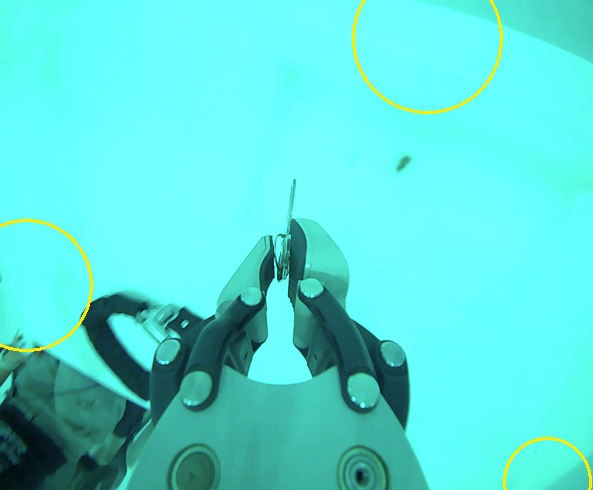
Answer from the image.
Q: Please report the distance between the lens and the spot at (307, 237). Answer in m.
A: 0.098 m
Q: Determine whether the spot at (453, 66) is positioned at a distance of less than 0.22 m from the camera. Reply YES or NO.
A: YES
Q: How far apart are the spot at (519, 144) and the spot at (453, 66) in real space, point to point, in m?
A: 0.074 m
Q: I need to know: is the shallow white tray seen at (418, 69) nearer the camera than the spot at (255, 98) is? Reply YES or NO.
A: YES
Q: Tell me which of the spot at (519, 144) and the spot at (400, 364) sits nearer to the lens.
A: the spot at (400, 364)
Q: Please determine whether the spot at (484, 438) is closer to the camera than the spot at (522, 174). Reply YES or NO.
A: NO
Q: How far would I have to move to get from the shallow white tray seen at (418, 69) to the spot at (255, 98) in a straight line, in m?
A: 0.125 m
